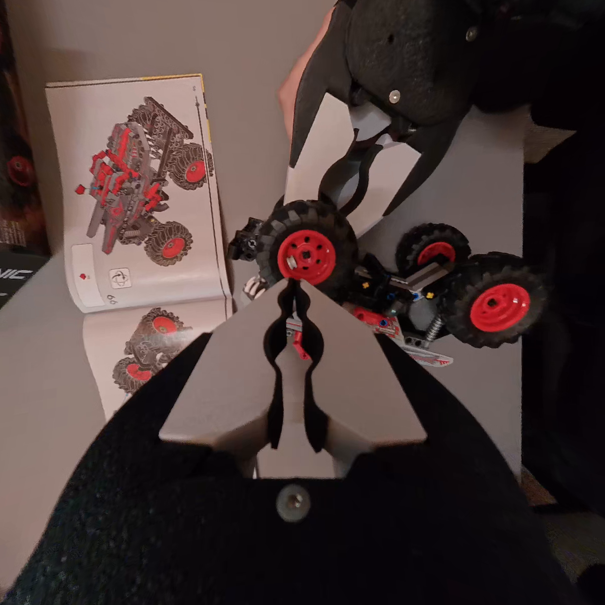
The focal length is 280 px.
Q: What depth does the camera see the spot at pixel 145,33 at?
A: 9.3 inches
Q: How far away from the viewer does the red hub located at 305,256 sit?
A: 5.9 inches
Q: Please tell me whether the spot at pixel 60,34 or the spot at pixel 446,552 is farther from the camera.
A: The spot at pixel 60,34
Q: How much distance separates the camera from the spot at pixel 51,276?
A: 9.3 inches
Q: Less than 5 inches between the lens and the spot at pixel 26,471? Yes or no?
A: No
